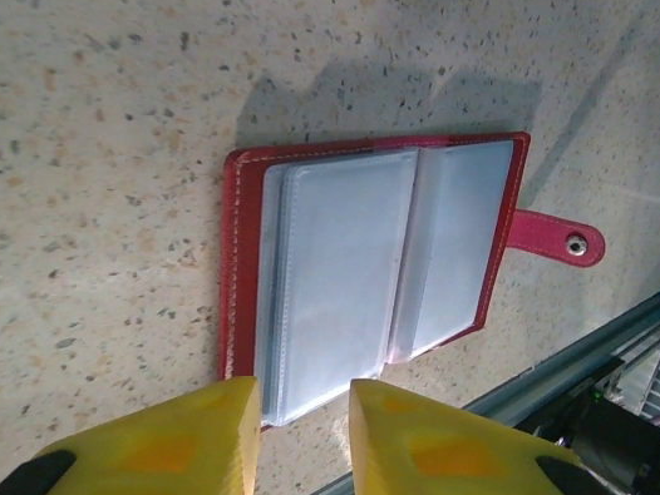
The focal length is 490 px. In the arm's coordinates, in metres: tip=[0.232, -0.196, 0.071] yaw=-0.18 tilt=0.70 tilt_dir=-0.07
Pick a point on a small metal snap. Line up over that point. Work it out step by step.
Small metal snap: at (577, 244)
Where the gripper would land: (163, 280)
Gap right in the picture ≈ 0.190 m
Gap up in the picture ≈ -0.033 m, after correcting for the viewing angle (in raw pixels, the point is above the landing spot)
Picture right, in the arm's axes = (cos(yaw), sin(yaw)) = (cos(-0.18), sin(-0.18)) = (0.984, -0.179)
Picture up, in the arm's axes = (-sin(yaw), cos(yaw)) = (0.179, 0.984)
Move = gap right * picture right + gap up * picture up = 0.190 * (0.984, -0.179) + (-0.033) * (0.179, 0.984) = (0.181, -0.066) m
New position = tip + move = (0.232, -0.196) + (0.181, -0.066) = (0.413, -0.262) m
Length of the move = sqrt(0.181^2 + (-0.066)^2) = 0.193 m
Lined up before the move (within 0.02 m)? 0.193 >= 0.02, so no
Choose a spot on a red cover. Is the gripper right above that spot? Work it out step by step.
Red cover: at (538, 232)
Where the gripper would land: (163, 280)
Gap right in the picture ≈ 0.188 m
Gap up in the picture ≈ -0.031 m, after correcting for the viewing angle (in raw pixels, the point is above the landing spot)
Picture right, in the arm's axes = (cos(yaw), sin(yaw)) = (cos(-0.18), sin(-0.18)) = (0.984, -0.179)
Picture up, in the arm's axes = (-sin(yaw), cos(yaw)) = (0.179, 0.984)
Move = gap right * picture right + gap up * picture up = 0.188 * (0.984, -0.179) + (-0.031) * (0.179, 0.984) = (0.179, -0.064) m
New position = tip + move = (0.232, -0.196) + (0.179, -0.064) = (0.411, -0.260) m
Length of the move = sqrt(0.179^2 + (-0.064)^2) = 0.190 m
Lined up (within 0.02 m)? 0.190 >= 0.02, so no
